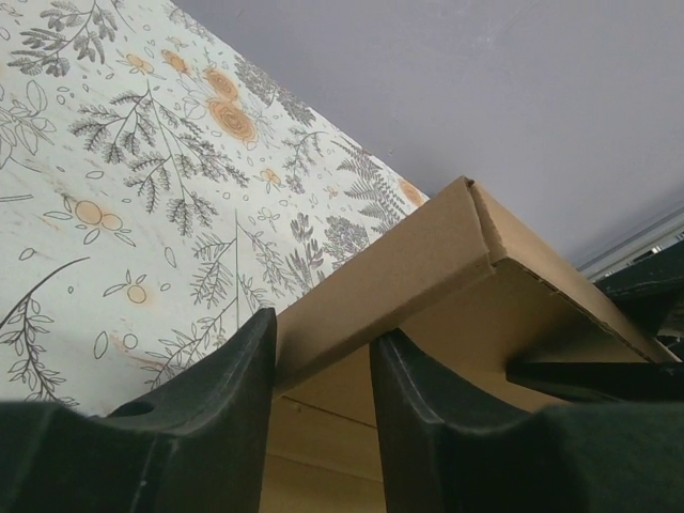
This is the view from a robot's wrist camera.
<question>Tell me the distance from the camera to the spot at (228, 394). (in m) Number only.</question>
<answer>0.08</answer>
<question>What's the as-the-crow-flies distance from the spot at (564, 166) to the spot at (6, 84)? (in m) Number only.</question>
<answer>0.62</answer>
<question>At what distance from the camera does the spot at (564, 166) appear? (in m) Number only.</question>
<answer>0.63</answer>
